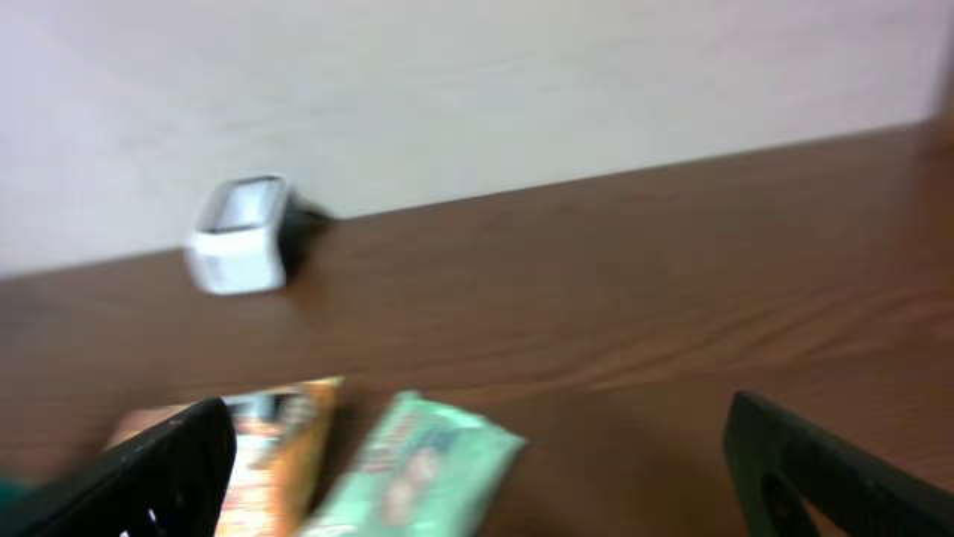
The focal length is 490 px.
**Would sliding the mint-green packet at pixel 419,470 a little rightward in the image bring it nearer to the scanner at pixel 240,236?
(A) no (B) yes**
A

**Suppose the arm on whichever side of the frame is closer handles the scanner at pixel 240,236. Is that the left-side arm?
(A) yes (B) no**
A

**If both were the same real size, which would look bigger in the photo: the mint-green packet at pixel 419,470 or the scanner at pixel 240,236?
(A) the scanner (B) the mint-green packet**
B

